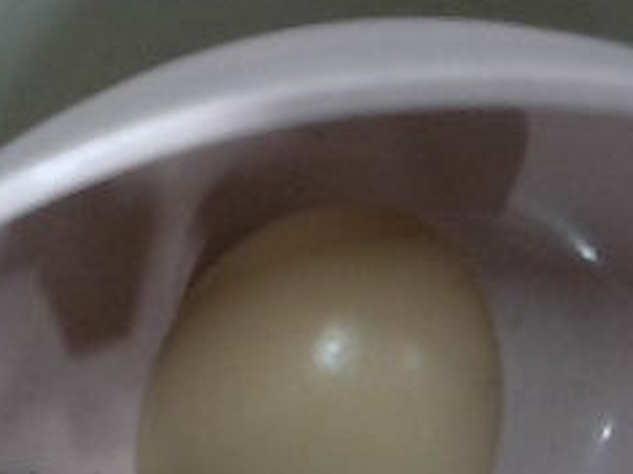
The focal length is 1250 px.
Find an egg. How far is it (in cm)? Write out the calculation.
Pixel: (316, 432)
Endpoints: (144, 405), (491, 455)
Apparent size = √((491 − 144)² + (455 − 405)²) = 351 px
Physical size ≈ 4.2 cm
Depth = focal length × physical size / apparent size = 1250 × 4.2 / 351 = 15.0 cm
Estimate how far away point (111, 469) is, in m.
0.17
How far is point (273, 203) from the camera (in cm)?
16.1
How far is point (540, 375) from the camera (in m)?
0.17
